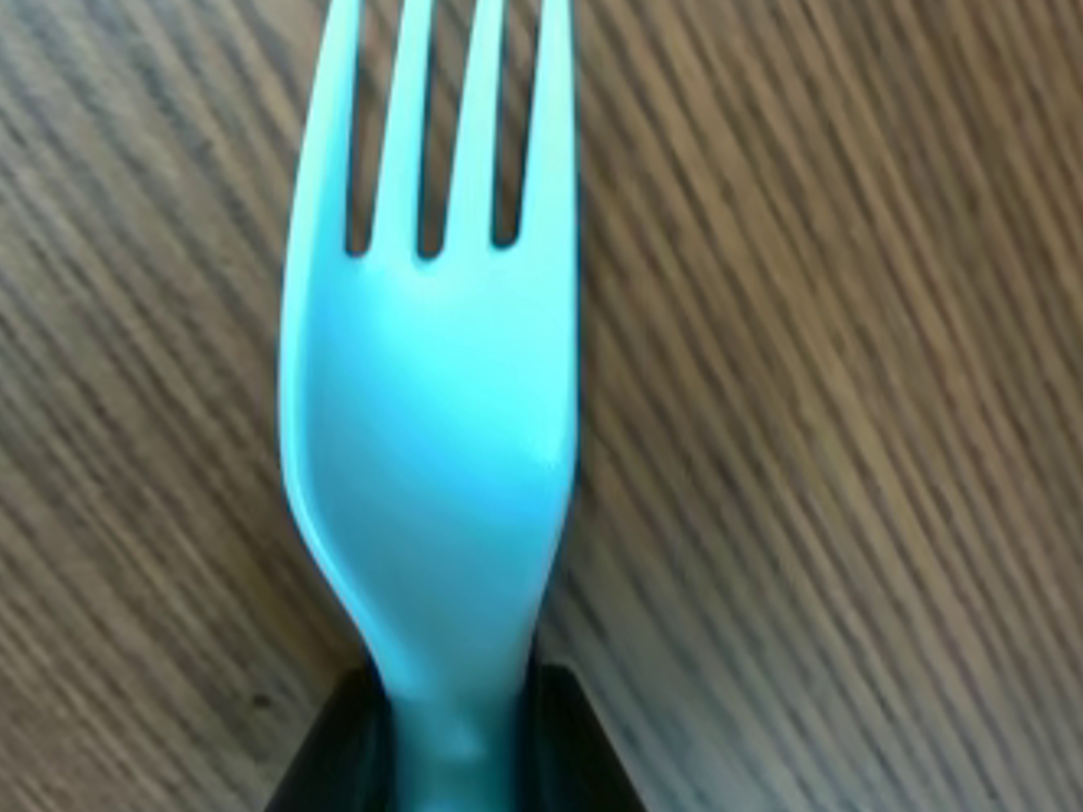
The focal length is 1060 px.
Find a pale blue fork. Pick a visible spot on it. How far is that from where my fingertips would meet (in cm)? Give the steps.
Where the fingertips would meet: at (454, 719), depth ≈ 9.5 cm
Pale blue fork: at (432, 340), depth ≈ 9.2 cm
Ahead = object depth - fingertip depth = 9.2 - 9.5 = -0.3 cm
Right of the fingertips ≈ -0.2 cm
Down from the fingertips ≈ -3.4 cm
Total distance = √(ahead² + right² + down²) = √((-0.3)² + (-0.2)² + (-3.4)²) = 3.4 cm
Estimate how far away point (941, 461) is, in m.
0.105
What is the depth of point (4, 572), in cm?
9.3
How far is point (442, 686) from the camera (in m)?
0.092
